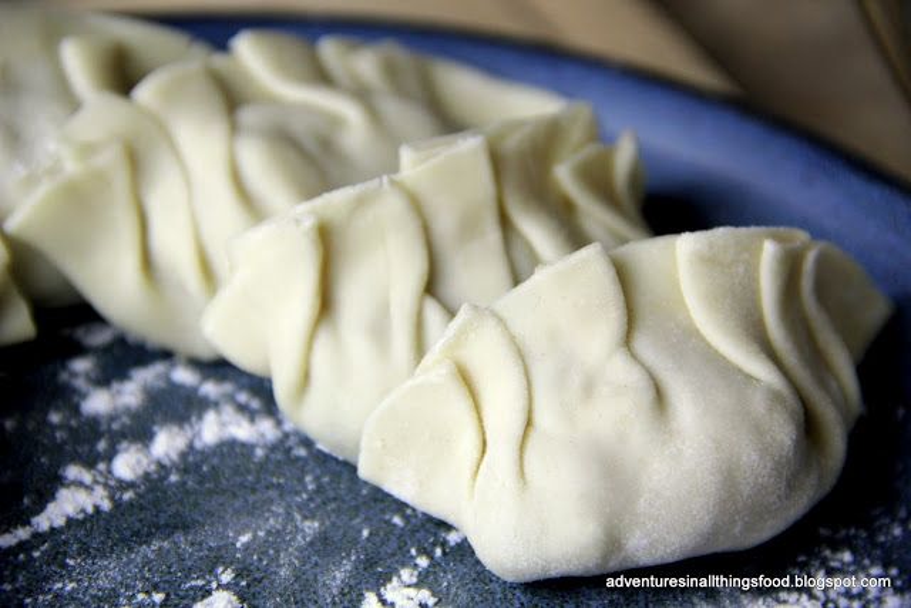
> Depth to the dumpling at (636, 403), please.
Looks like 8.6 inches.
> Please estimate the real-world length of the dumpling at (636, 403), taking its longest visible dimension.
Looks like 3.1 inches.
